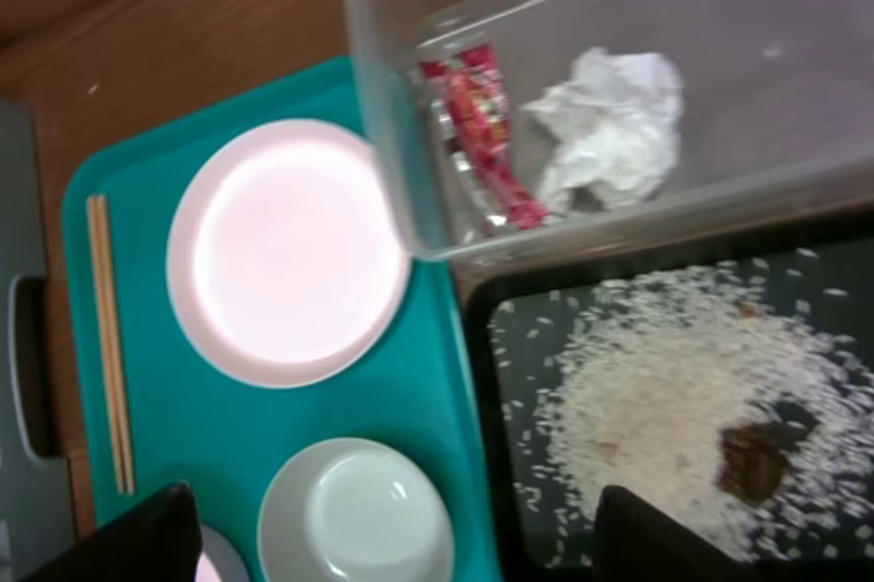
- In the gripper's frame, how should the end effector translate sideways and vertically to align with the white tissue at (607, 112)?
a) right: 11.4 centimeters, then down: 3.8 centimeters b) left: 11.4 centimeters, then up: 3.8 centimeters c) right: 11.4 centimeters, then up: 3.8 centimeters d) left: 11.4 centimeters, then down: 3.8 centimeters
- c)
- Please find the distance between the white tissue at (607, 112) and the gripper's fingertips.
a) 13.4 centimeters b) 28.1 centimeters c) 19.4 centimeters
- b)
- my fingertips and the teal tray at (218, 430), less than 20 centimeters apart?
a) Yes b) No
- b)
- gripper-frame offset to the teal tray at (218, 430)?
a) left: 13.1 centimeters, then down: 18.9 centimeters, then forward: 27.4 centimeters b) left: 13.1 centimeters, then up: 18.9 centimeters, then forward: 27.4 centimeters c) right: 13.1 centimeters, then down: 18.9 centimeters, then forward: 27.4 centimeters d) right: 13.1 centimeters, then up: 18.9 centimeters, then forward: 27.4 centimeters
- a)
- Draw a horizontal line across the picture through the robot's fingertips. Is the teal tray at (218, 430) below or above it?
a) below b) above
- b)
